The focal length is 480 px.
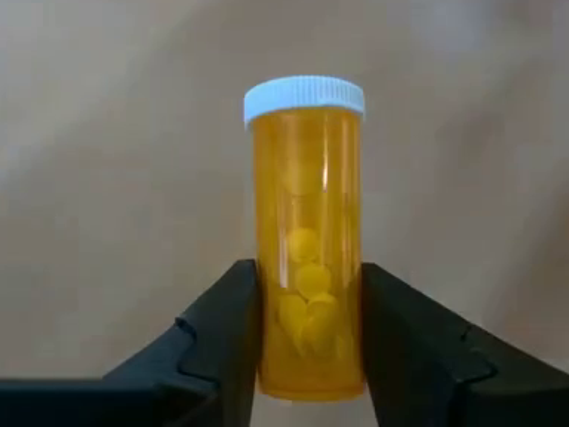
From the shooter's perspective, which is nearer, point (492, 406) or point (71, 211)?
point (492, 406)

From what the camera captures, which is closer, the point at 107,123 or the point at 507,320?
the point at 107,123

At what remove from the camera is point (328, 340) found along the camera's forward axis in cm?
9.3

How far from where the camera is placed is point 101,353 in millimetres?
123

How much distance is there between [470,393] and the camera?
0.059 m

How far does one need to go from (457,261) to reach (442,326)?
0.291 ft

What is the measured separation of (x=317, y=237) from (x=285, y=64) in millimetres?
78

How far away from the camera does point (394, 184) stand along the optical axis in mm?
156

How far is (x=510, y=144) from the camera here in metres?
0.173

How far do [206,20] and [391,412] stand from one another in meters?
0.121

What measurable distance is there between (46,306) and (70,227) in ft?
0.068

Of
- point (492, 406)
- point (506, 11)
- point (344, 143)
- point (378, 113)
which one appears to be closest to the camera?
point (492, 406)

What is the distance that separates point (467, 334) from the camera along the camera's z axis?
73 mm

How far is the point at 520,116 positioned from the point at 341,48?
0.072 metres

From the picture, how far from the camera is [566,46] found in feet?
0.622

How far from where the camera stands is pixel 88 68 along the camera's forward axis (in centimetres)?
13.3

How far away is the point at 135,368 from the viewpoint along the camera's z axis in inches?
2.38

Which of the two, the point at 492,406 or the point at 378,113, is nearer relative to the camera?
the point at 492,406

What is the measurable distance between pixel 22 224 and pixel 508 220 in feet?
0.498

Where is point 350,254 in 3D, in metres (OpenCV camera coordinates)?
(0.013, 0.008, 0.096)

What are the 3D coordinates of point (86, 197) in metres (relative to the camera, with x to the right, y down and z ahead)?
(-0.053, -0.004, 0.128)

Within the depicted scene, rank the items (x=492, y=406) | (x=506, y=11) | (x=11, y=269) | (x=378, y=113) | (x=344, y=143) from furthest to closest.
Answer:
(x=506, y=11) > (x=378, y=113) > (x=11, y=269) > (x=344, y=143) > (x=492, y=406)

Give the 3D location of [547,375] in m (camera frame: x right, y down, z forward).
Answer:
(0.034, 0.021, 0.062)
